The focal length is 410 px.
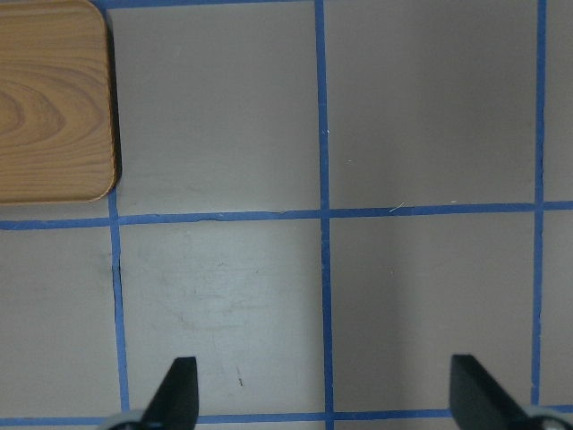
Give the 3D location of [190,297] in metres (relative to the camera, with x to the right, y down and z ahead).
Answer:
(-0.117, 0.098, 0.483)

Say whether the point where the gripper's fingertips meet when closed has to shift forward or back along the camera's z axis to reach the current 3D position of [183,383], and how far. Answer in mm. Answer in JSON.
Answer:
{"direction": "back", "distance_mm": 33}

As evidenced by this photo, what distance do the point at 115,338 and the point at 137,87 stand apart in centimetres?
29.2

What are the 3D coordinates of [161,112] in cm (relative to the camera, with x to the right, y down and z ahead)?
(-14.6, -11.5, 46.8)

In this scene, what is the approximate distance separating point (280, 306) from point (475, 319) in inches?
8.94

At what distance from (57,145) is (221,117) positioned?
0.189 metres

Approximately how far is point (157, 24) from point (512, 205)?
0.448 m

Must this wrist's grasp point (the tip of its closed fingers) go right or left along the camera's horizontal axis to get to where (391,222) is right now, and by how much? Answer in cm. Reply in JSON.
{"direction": "right", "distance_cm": 10.4}

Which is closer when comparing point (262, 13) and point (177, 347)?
point (262, 13)

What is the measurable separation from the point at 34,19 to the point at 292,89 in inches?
11.72

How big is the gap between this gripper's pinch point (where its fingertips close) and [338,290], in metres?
0.324

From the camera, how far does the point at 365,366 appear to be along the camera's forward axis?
0.486m

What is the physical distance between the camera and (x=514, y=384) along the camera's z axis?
0.486 meters

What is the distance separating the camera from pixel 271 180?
47.2 cm

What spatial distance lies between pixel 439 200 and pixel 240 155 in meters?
0.231

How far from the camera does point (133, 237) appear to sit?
478 millimetres

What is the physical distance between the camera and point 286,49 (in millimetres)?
461

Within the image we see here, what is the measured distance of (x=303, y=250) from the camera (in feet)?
1.565

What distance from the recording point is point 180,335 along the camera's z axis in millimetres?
486

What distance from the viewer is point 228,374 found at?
0.489 metres

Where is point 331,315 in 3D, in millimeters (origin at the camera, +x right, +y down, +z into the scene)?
(48, 118, 482)

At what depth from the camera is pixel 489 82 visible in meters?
0.460

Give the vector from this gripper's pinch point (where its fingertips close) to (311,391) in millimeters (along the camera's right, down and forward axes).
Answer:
(12, 152, 329)
